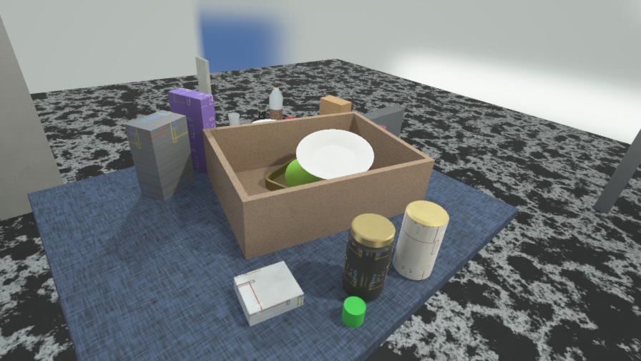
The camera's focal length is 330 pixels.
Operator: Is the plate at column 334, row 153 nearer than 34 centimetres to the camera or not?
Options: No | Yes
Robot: No
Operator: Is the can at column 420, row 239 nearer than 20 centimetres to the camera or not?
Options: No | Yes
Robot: No
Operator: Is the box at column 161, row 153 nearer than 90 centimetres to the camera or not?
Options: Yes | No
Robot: Yes
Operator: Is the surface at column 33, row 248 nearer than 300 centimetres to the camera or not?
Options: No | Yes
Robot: Yes
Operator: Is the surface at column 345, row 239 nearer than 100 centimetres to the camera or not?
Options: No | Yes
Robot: Yes
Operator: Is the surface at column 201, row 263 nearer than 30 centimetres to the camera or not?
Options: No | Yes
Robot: No
